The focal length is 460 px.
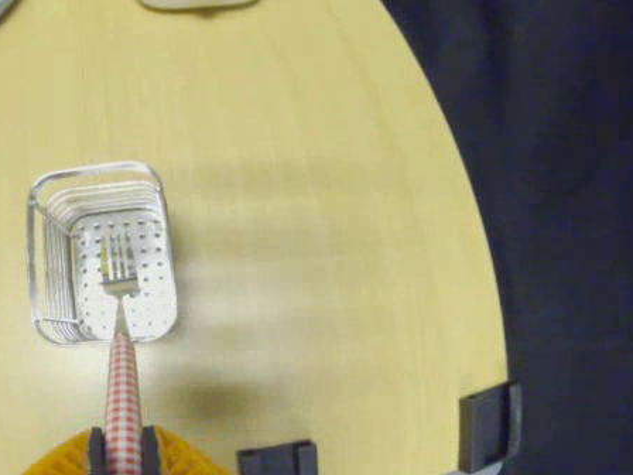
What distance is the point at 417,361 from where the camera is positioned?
1.088ft

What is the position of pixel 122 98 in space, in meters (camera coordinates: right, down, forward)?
(-0.151, -0.133, 0.332)

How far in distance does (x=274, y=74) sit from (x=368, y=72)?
9.2 centimetres

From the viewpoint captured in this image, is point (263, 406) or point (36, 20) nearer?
point (263, 406)

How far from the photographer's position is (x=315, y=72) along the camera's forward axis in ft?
1.273

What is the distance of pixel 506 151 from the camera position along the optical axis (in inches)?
28.35

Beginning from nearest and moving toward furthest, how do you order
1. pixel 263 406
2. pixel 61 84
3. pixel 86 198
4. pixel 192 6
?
pixel 86 198 < pixel 263 406 < pixel 61 84 < pixel 192 6

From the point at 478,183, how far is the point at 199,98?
1.902 feet

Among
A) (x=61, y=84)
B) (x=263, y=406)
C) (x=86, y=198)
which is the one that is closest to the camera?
(x=86, y=198)

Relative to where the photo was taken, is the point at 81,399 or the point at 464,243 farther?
the point at 464,243

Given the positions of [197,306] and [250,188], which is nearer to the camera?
[197,306]

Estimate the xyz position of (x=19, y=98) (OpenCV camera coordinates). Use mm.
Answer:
(-240, -141, 308)

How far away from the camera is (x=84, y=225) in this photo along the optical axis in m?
0.283

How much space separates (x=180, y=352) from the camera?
287mm

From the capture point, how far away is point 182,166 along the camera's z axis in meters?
0.327

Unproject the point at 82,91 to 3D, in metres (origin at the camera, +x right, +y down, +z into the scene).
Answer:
(-0.185, -0.144, 0.325)

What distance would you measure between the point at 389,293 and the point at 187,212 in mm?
165

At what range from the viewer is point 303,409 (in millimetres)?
298

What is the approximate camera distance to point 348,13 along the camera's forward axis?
0.429 metres

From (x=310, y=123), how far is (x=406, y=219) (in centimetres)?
11.7

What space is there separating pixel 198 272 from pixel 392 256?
0.148m

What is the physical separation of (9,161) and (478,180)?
0.722m

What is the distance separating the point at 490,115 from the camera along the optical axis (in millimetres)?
735
